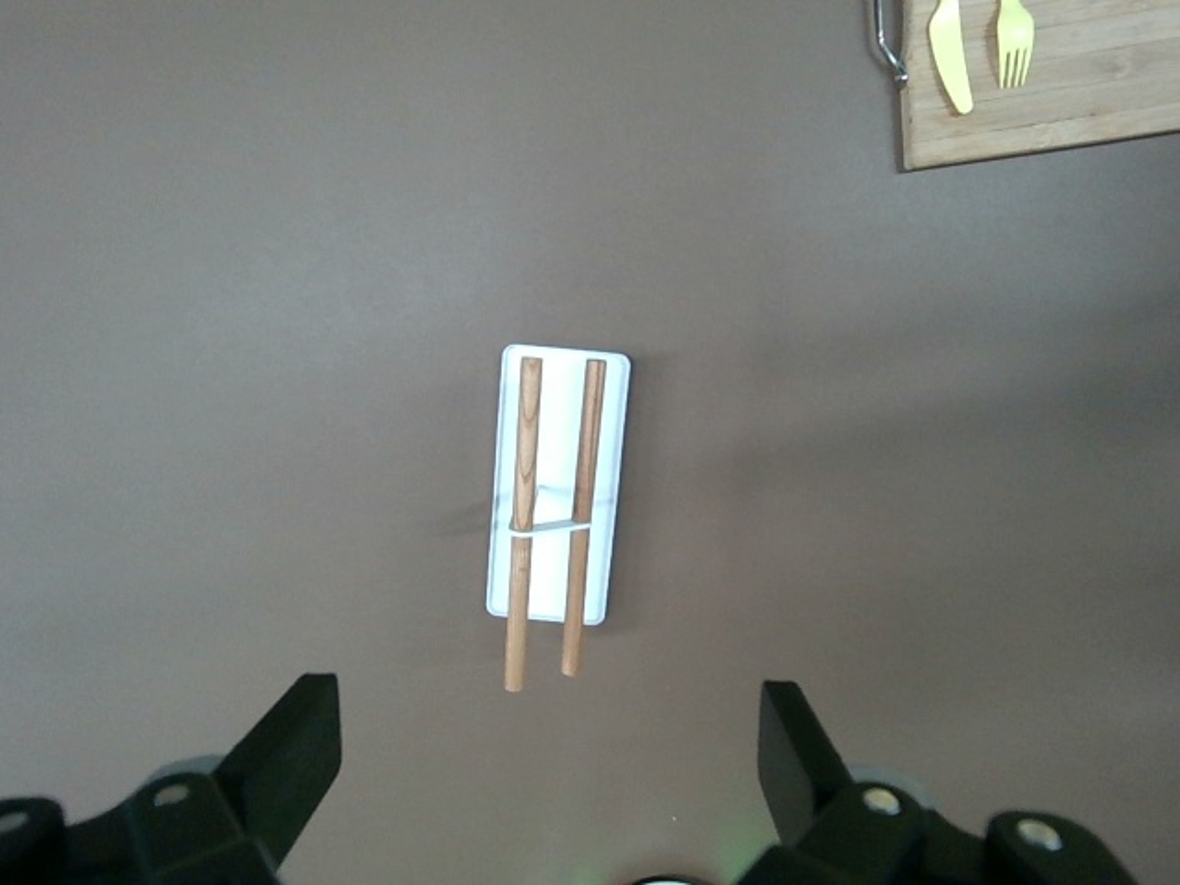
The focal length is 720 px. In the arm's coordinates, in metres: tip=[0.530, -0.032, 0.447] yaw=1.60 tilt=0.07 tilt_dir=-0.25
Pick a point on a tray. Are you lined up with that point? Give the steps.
Tray: at (557, 443)
Where the gripper would land: (591, 460)
Offset right in the picture ~ -0.029 m
Offset up in the picture ~ 0.002 m
Picture right, in the arm's axes = (cos(yaw), sin(yaw)) = (cos(1.60), sin(1.60)) = (-0.029, 1.000)
Picture up, in the arm's axes = (-sin(yaw), cos(yaw)) = (-1.000, -0.029)
Move = offset right * picture right + offset up * picture up = -0.029 * (-0.029, 1.000) + 0.002 * (-1.000, -0.029) = (-0.001, -0.029) m
Target = tip + move = (0.530, -0.032) + (-0.001, -0.029) = (0.529, -0.061) m
Distance to move = sqrt((-0.001)**2 + (-0.029)**2) = 0.029 m
Lined up (within 0.02 m)? 0.029 >= 0.02, so no
